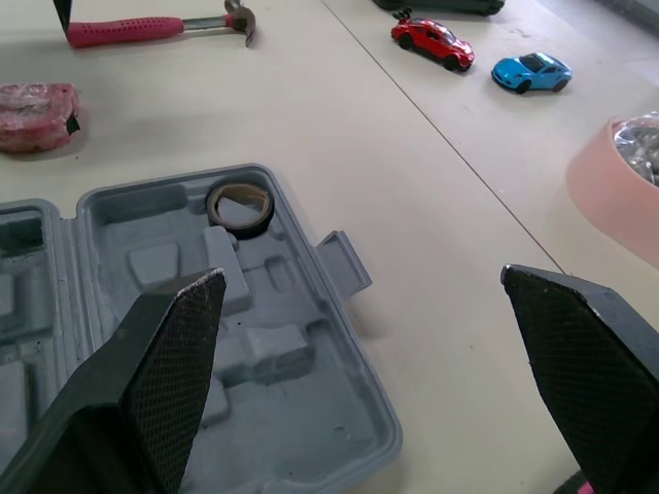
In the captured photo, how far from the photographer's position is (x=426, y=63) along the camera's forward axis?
0.46 meters

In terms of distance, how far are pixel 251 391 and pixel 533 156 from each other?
33.4 centimetres

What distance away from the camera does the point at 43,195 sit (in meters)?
0.26

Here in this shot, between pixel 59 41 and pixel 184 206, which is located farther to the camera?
pixel 59 41

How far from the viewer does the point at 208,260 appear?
0.24 metres

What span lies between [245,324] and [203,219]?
0.262 feet

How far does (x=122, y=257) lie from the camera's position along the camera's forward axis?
232 millimetres

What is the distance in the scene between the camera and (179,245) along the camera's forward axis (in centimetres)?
24.4

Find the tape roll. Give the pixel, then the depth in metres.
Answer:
(241,206), 0.268 metres

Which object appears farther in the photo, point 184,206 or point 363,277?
point 184,206

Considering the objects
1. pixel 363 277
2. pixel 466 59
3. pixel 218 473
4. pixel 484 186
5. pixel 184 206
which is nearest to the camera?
pixel 218 473

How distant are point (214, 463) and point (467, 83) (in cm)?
43.6

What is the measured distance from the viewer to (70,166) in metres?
0.28

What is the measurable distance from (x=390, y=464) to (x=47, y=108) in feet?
1.04

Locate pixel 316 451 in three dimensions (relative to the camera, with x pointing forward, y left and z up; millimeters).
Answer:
(188, 7, -96)

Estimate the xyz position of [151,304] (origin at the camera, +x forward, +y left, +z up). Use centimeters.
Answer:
(7.4, 3.3, -1.0)

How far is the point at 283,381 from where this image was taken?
0.680 feet

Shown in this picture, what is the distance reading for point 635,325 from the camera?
0.07 meters
